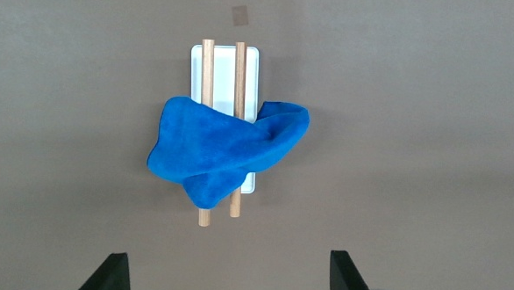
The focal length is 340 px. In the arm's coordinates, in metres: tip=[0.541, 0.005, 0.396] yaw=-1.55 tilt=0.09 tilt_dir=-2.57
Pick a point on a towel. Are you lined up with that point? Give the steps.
Towel: pixel (224, 148)
Going straight down, the gripper lands at: (234, 146)
Error right in the picture: about -0.012 m
Error up in the picture: about -0.001 m
Picture right, in the arm's axes = (cos(yaw), sin(yaw)) = (cos(-1.55), sin(-1.55)) = (0.021, -1.000)
Picture up, in the arm's axes = (-sin(yaw), cos(yaw)) = (1.000, 0.021)
Move = error right * picture right + error up * picture up = -0.012 * (0.021, -1.000) + (-0.001) * (1.000, 0.021) = (-0.001, 0.012) m
New position = tip + move = (0.541, 0.005) + (-0.001, 0.012) = (0.540, 0.017) m
Distance to move = sqrt((-0.001)^2 + 0.012^2) = 0.012 m
Lined up (within 0.02 m)? 0.012 < 0.02, so yes
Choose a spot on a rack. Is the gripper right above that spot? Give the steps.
Rack: pixel (224, 73)
Going straight down, the gripper lands at: (234, 146)
Error right in the picture: about -0.012 m
Error up in the picture: about 0.087 m
Picture right, in the arm's axes = (cos(yaw), sin(yaw)) = (cos(-1.55), sin(-1.55)) = (0.021, -1.000)
Picture up, in the arm's axes = (-sin(yaw), cos(yaw)) = (1.000, 0.021)
Move = error right * picture right + error up * picture up = -0.012 * (0.021, -1.000) + 0.087 * (1.000, 0.021) = (0.087, 0.014) m
New position = tip + move = (0.541, 0.005) + (0.087, 0.014) = (0.628, 0.019) m
Distance to move = sqrt(0.087^2 + 0.014^2) = 0.088 m
Lined up (within 0.02 m)? 0.088 >= 0.02, so no
